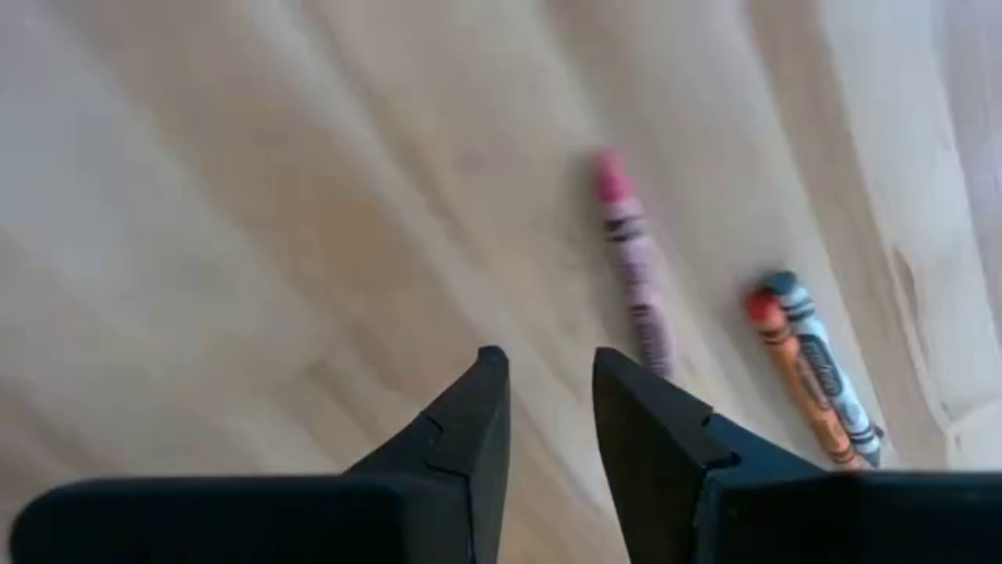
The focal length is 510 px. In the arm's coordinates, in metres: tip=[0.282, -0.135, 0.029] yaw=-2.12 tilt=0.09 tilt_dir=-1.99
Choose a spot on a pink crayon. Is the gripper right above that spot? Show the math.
Pink crayon: at (630, 268)
Going straight down, the gripper lands at: (535, 300)
Offset right in the image ≈ 0.027 m
Offset up in the image ≈ 0.008 m
Image right, in the arm's axes = (cos(yaw), sin(yaw)) = (cos(-2.12), sin(-2.12)) = (-0.522, -0.853)
Image up, in the arm's axes = (-sin(yaw), cos(yaw)) = (0.853, -0.522)
Move = offset right · image right + offset up · image up = 0.027 · (-0.522, -0.853) + 0.008 · (0.853, -0.522) = (-0.007, -0.027) m
Goal = tip + move = (0.282, -0.135) + (-0.007, -0.027) = (0.275, -0.162) m
Distance to move = √((-0.007)² + (-0.027)²) = 0.028 m
Lined up (within 0.02 m)? 0.028 ≥ 0.02, so no
